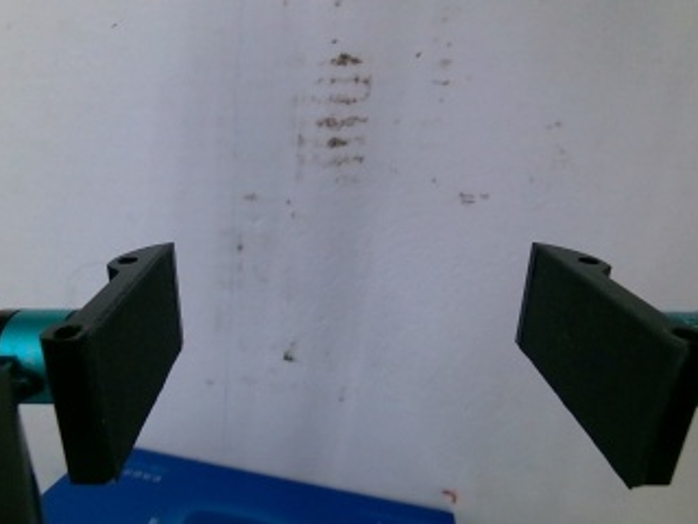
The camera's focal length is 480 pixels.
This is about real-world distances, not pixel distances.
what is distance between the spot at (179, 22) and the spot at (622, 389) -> 287 mm
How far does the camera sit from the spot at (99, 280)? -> 301 mm
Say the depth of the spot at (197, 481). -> 303 mm
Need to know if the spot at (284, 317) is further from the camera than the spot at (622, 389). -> Yes
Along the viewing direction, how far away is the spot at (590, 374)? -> 89 mm
